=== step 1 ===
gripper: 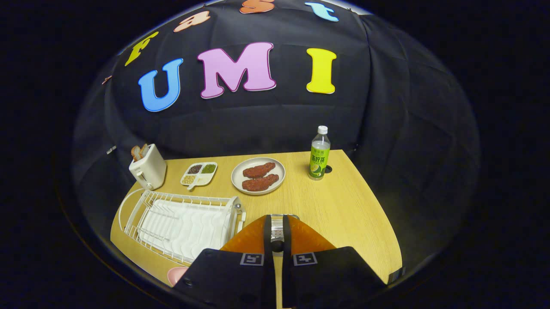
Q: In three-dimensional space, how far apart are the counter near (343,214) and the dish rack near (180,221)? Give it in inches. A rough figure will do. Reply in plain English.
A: About 19 inches.
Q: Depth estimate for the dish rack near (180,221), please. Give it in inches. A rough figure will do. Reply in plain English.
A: I'd estimate 13 inches.
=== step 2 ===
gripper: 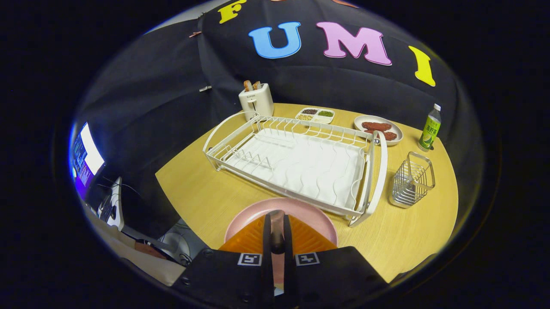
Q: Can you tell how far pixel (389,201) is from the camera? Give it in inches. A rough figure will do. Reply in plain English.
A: Roughly 9 inches.
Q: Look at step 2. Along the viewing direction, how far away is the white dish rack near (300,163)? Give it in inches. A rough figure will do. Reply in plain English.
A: I'd say 14 inches.
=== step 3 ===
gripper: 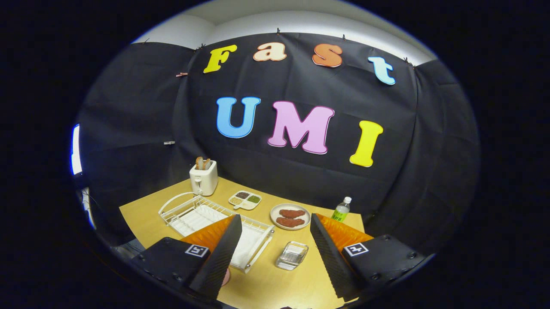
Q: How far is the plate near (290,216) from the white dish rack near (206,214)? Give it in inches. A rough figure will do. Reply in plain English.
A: Straight line: 16 inches.
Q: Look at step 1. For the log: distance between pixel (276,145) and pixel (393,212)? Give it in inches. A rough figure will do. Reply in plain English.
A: approx 34 inches
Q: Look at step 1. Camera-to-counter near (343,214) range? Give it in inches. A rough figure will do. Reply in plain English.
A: The counter near (343,214) sits about 14 inches away.
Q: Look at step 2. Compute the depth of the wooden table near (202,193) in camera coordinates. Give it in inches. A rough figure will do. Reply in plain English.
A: Roughly 14 inches from the viewpoint.
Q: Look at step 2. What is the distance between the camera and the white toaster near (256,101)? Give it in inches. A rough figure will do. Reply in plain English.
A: The white toaster near (256,101) sits about 20 inches away.
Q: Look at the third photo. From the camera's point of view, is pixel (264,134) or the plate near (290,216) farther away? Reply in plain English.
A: Pixel (264,134), I'd say.
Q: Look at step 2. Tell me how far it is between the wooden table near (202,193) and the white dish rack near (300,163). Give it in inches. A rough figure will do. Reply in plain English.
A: About 12 inches, straight-line.
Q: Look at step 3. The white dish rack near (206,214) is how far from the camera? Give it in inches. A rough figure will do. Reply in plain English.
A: Approximately 21 inches.
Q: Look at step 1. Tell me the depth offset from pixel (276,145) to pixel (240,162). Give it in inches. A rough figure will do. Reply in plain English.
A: Estimated -5 inches.
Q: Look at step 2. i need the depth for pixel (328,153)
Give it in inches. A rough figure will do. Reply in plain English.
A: I'd estimate 15 inches.
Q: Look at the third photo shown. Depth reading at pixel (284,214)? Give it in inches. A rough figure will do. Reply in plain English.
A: I'd say 24 inches.
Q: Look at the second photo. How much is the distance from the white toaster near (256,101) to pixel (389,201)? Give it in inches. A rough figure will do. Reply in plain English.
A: Around 23 inches.
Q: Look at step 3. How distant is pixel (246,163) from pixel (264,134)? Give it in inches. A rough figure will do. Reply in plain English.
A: 10 inches
